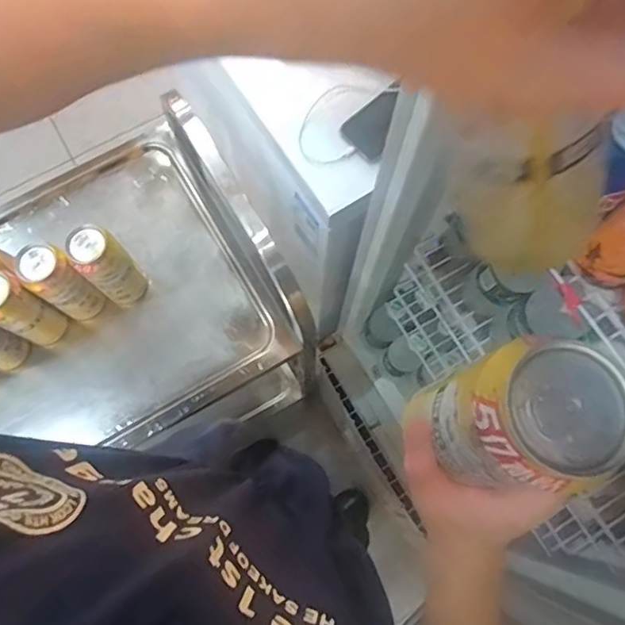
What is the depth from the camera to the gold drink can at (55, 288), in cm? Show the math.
Edges: (22, 248), (93, 319)
True span across the view ≈ 14.4 cm
Apparent span = √((93 − 22)² + (319 − 248)²) = 100 px
Focal length ≈ 560 px
Depth = focal length × true span / apparent span = 560 × 14.4 / 100 = 80.6 cm
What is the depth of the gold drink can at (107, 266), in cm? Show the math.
Edges: (72, 230), (142, 299)
True span across the view ≈ 14.2 cm
Apparent span = √((142 − 72)² + (299 − 230)²) = 98 px
Depth = focal length × true span / apparent span = 560 × 14.2 / 98 = 81.1 cm
